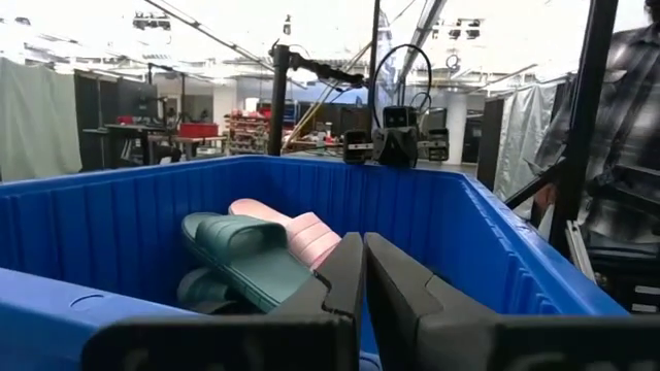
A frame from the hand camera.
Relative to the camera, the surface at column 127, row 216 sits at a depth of 15.8 inches.
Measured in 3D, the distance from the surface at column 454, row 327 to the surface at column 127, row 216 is 17.5 inches.
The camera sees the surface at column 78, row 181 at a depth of 13.6 inches.
